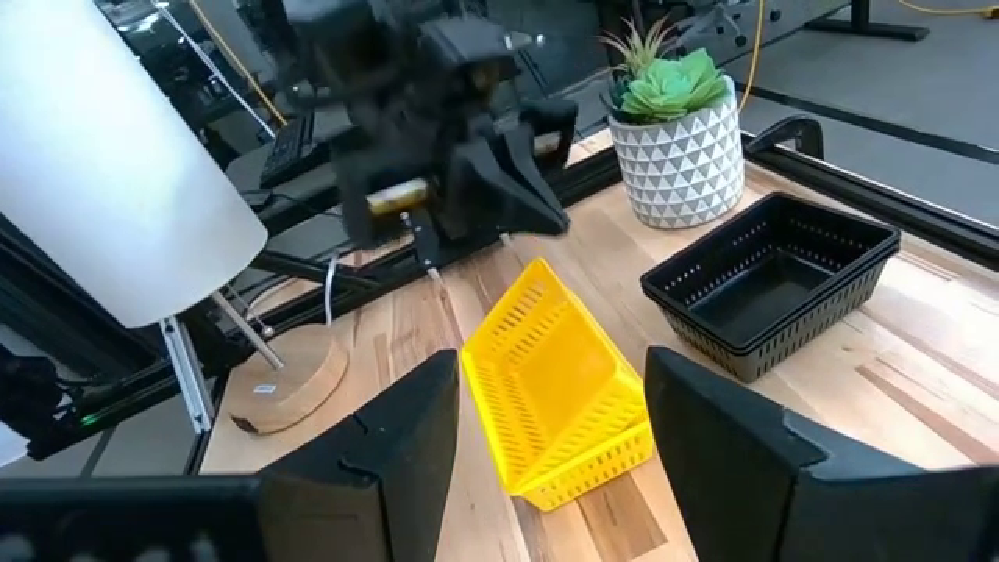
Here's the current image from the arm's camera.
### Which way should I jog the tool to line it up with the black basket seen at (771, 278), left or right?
right

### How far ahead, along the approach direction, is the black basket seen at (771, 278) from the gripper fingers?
13.0in

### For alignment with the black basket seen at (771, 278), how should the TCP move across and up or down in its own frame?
8.9in right; 3.9in down

